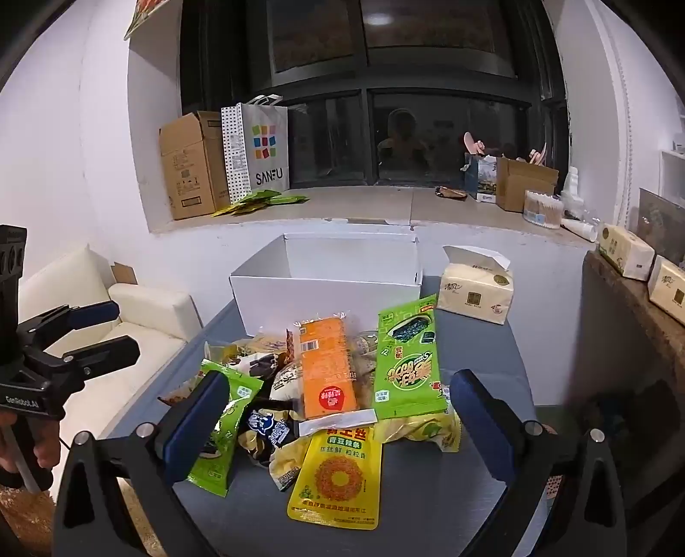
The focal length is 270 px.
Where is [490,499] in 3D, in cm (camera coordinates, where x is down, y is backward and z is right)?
(22.1, -16.6, 15.5)

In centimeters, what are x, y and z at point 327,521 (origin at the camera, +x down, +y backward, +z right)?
(22.0, -16.5, -1.2)

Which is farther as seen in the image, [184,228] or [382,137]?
[382,137]

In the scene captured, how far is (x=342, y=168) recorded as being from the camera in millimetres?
1093

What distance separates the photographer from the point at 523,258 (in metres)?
0.510

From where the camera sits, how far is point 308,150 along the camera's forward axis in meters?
1.095

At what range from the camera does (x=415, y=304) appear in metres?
0.312

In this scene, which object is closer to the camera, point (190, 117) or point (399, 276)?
point (399, 276)

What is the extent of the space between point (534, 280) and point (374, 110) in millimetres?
873

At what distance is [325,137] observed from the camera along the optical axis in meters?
1.047

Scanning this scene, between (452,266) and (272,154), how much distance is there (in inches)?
34.83

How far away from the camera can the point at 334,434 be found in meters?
0.237

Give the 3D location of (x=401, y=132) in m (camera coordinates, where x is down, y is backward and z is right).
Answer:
(-0.602, -0.951, 0.241)

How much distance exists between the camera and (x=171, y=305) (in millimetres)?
809

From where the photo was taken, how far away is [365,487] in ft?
0.645

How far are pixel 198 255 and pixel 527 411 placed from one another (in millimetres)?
920

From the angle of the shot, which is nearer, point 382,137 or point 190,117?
point 190,117

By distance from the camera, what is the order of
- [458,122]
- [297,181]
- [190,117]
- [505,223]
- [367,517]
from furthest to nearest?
[297,181]
[458,122]
[190,117]
[505,223]
[367,517]

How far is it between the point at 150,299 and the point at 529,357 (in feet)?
4.405

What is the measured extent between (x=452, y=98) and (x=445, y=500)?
1190 mm

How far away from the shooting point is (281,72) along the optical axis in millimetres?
979

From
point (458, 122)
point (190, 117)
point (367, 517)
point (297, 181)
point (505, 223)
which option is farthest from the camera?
point (297, 181)

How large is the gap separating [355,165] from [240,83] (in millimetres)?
812
